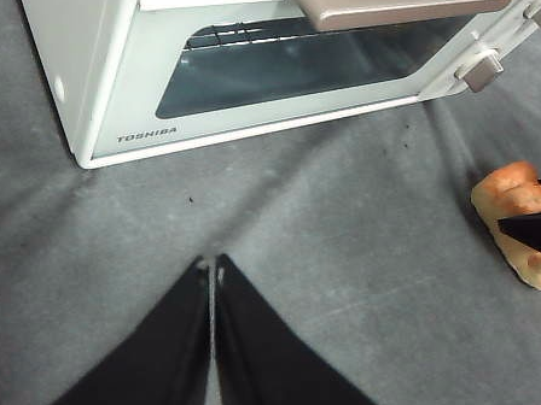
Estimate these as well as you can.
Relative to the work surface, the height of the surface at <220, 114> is 6.3 cm.
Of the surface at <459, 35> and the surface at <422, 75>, the surface at <422, 75> is lower.
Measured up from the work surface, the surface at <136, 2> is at 18.2 cm.
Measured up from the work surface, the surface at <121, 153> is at 3.7 cm.
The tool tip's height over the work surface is 23.3 cm.
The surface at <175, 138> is 4.4 cm above the work surface.
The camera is 34.6 cm above the work surface.
